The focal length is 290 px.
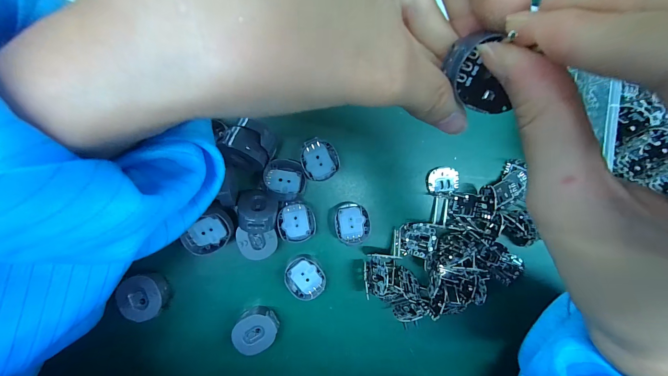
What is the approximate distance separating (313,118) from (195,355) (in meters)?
0.18

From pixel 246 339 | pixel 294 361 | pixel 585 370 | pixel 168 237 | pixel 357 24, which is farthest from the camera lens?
pixel 294 361

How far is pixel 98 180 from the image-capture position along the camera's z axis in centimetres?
6.3

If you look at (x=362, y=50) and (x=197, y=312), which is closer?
(x=362, y=50)

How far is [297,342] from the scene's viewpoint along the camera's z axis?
211mm

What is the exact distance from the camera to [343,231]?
0.671 ft

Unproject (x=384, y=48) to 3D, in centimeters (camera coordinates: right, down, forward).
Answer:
(1.2, -3.4, 7.2)

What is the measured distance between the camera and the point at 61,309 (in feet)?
0.36

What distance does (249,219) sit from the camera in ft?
0.58

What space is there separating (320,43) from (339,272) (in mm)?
177

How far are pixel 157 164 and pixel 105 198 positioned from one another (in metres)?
0.03

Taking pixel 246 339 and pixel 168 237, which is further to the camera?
pixel 246 339

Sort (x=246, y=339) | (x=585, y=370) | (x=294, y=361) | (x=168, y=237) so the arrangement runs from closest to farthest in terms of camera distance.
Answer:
(x=168, y=237)
(x=585, y=370)
(x=246, y=339)
(x=294, y=361)

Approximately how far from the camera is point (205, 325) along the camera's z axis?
0.20 meters

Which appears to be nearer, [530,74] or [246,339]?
[530,74]

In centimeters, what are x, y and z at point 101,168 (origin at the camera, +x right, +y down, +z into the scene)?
(-5.2, -0.4, 6.5)

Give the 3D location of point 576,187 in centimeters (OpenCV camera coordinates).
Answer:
(6.9, 0.0, 8.3)

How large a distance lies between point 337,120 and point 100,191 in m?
0.17

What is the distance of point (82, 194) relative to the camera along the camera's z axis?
0.06 meters

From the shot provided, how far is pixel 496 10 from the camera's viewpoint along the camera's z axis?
0.09 metres

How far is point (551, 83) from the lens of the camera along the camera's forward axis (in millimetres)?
81

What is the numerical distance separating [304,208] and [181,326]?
0.11m
